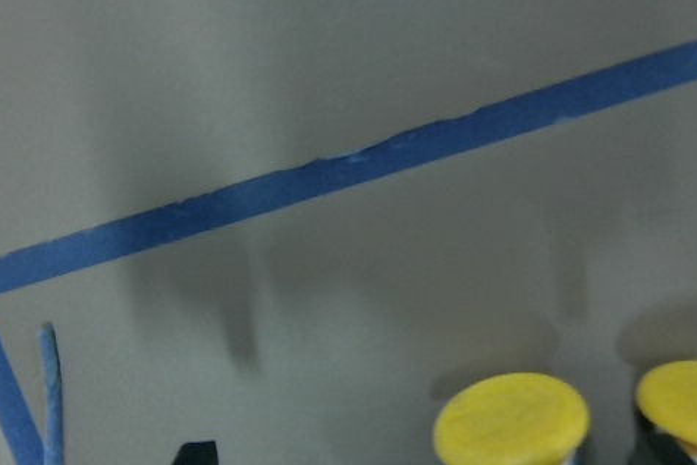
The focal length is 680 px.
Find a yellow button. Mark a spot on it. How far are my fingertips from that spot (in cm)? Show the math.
Where the fingertips would meet: at (420, 453), depth ≈ 16.0 cm
Yellow button: at (512, 426), depth ≈ 16.8 cm
Ahead = object depth − fingertip depth = 16.8 − 16.0 = 0.8 cm
Right of the fingertips ≈ 2.3 cm
Down from the fingertips ≈ -0.4 cm
Total distance = √(ahead² + right² + down²) = √(0.8² + 2.3² + (-0.4)²) = 2.5 cm
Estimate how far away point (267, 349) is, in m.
0.191
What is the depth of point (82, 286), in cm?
18.8
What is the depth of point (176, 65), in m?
0.178
